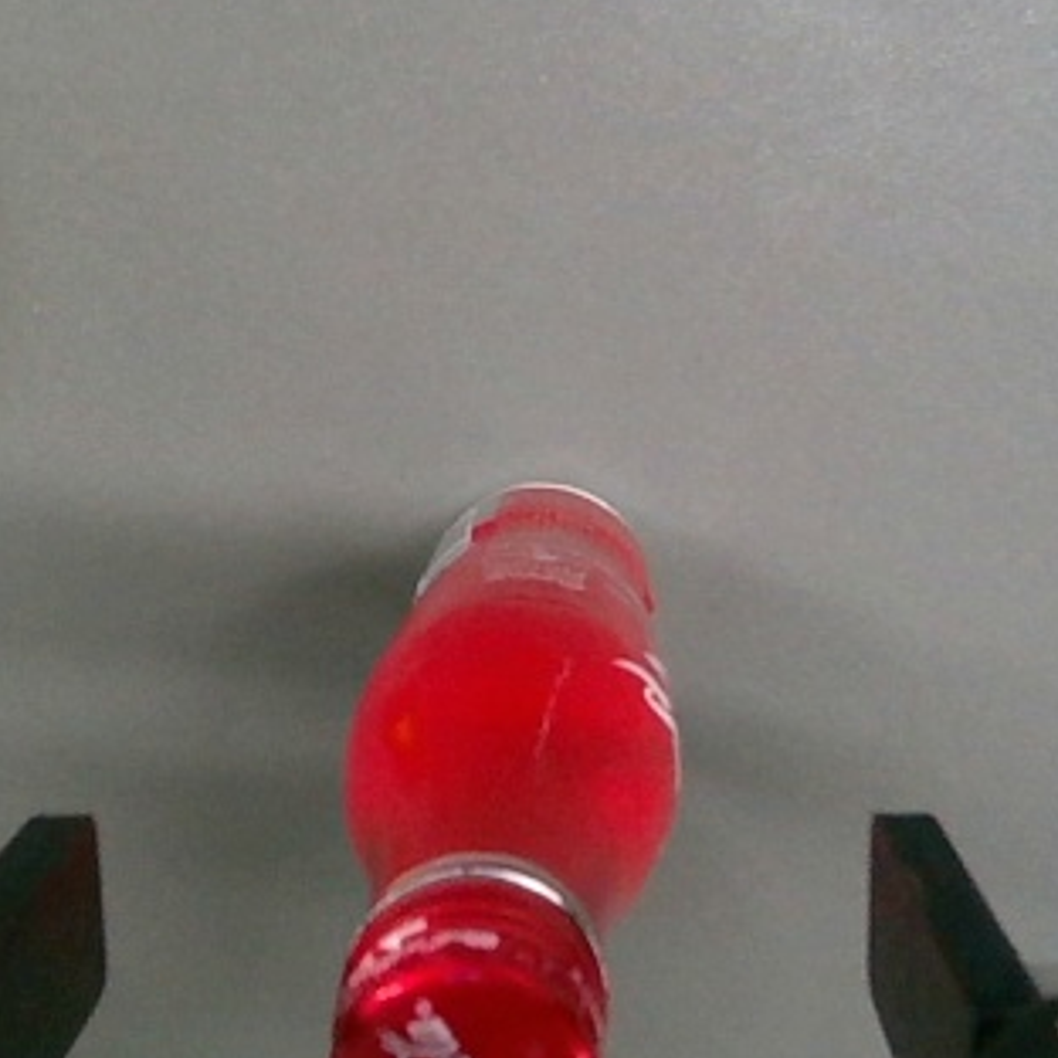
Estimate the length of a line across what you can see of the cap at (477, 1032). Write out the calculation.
Physical size ≈ 2.4 cm
Endpoints: (337, 1022), (600, 1041)
Size in the image = √((600 − 337)² + (1041 − 1022)²) = 264 px
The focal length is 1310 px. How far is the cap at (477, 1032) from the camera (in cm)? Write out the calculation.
Distance from the camera = focal length × physical size / size in the image = 1310 × 2.4 / 264 = 11.9 cm
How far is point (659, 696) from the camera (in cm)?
18.5
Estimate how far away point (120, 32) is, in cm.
29.0
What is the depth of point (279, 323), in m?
0.297
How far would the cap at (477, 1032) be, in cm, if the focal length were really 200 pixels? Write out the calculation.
Distance from the camera = focal length × physical size / size in the image = 200 × 2.4 / 264 = 1.8 cm
